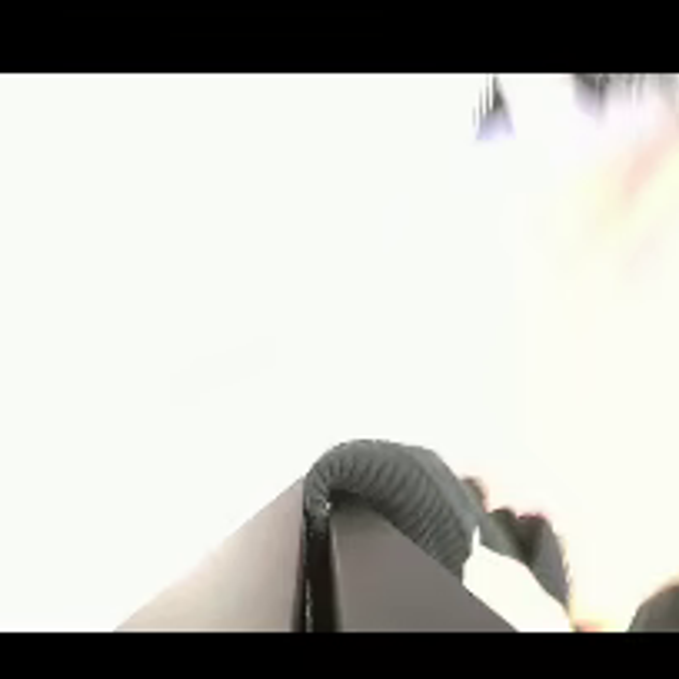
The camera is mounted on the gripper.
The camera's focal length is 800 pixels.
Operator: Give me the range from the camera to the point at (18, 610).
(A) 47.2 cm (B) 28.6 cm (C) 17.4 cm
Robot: A
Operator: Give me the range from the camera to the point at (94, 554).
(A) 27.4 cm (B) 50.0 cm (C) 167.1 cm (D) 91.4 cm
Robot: B
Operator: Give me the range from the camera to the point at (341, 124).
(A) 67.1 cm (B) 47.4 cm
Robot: A
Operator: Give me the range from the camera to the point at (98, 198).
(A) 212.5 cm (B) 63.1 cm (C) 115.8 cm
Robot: B
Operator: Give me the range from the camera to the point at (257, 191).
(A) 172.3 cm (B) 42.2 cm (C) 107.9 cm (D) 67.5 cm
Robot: D
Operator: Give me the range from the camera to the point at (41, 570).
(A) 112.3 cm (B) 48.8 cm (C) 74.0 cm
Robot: B
